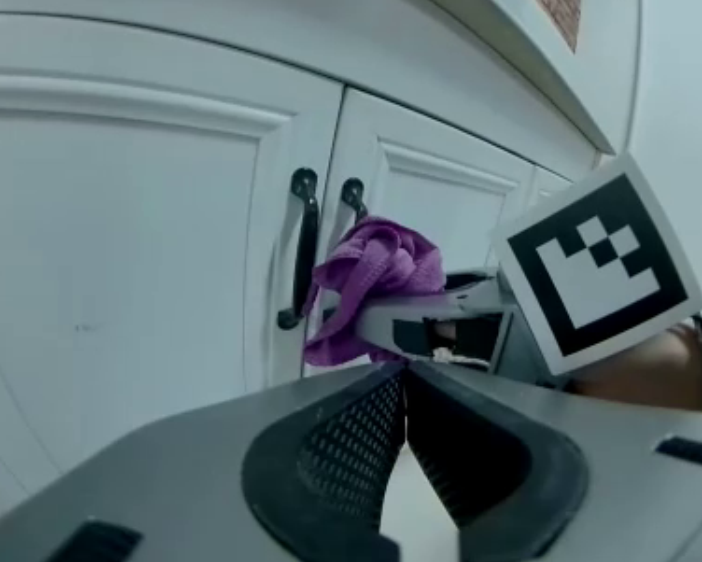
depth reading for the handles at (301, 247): 18.0 cm.
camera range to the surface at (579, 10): 78.0 cm.
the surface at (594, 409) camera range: 6.0 cm.
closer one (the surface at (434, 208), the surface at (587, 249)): The surface at (587, 249).
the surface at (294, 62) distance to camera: 14.0 cm.
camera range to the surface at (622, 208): 6.6 cm.
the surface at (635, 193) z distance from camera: 6.2 cm.
